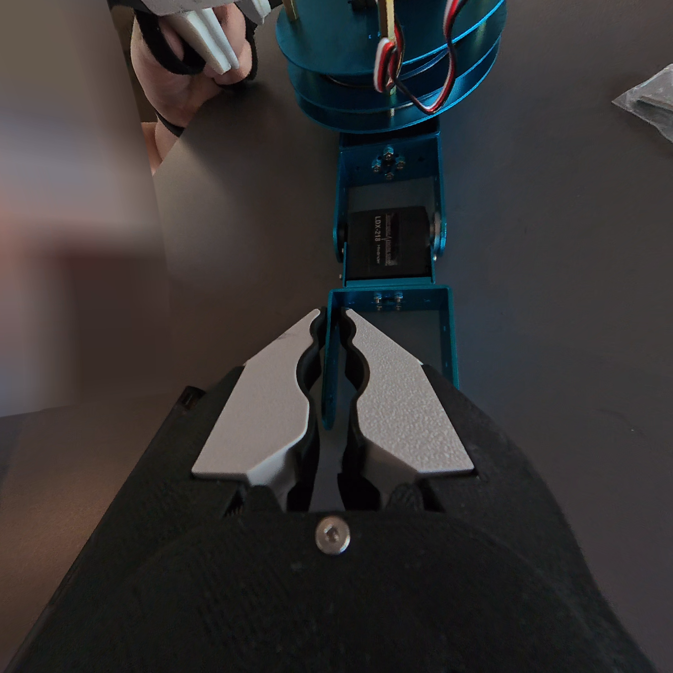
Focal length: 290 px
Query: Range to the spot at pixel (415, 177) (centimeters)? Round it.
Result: 18 cm.
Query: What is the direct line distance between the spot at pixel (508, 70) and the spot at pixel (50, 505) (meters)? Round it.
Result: 0.39 m.
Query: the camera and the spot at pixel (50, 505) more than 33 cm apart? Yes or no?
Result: No.
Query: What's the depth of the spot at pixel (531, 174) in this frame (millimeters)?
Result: 160 mm.
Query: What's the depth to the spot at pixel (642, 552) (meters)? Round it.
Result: 0.11 m.
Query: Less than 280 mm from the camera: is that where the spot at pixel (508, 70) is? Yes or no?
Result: Yes.
